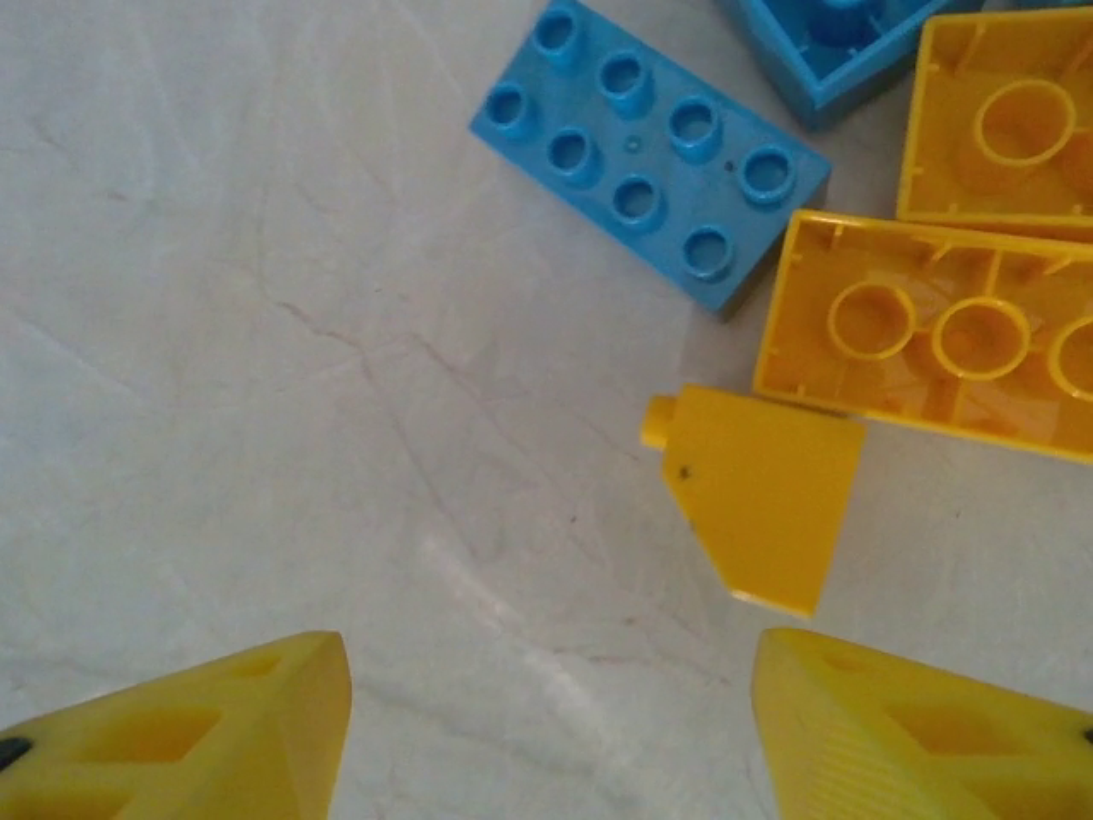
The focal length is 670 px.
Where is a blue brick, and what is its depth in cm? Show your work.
Pixel: (649, 154)
Edge pixels: (516, 55), (778, 242)
Apparent size = sqrt((778 - 516)^2 + (242 - 55)^2) = 322 px
True size: about 6.2 cm
Depth = focal length * true size / apparent size = 670 * 6.2 / 322 = 12.9 cm
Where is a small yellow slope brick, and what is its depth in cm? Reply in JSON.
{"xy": [760, 496], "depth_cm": 10.6}
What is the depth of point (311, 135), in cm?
17.1
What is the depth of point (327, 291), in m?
0.171
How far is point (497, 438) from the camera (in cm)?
15.5
